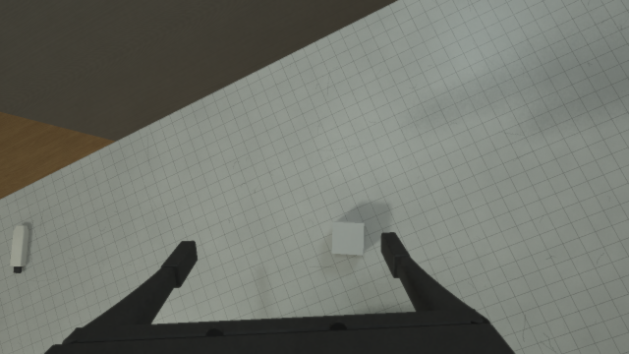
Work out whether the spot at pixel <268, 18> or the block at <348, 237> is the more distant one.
It's the spot at pixel <268, 18>.
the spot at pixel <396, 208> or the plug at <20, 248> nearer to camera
The spot at pixel <396, 208> is closer.
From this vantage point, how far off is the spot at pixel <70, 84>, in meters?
The camera is 0.732 meters from the spot at pixel <70, 84>.
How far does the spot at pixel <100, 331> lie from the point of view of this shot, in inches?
It's roughly 3.7 inches from the lens.
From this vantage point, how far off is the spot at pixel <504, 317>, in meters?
Looks like 0.257 meters.
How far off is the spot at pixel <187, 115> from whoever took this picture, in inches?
Its depth is about 12.7 inches.
